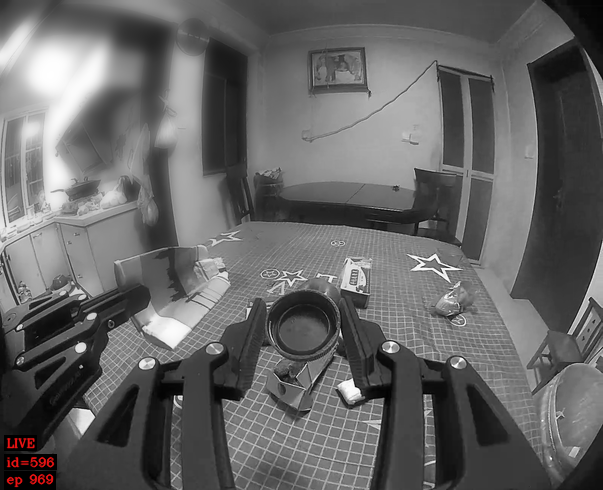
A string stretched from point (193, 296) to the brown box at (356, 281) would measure 0.310 meters.
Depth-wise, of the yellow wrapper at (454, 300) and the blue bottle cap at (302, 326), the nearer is the blue bottle cap.
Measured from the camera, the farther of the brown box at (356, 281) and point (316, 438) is the brown box at (356, 281).
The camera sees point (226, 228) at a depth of 2.035 meters.
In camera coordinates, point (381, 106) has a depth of 1.803 meters.
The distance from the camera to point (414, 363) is 0.065 meters.
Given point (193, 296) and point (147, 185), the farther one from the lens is point (147, 185).
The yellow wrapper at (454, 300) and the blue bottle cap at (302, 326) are 0.323 meters apart.
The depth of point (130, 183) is 1.351 meters.
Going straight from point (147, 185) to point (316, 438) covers 1.623 meters.
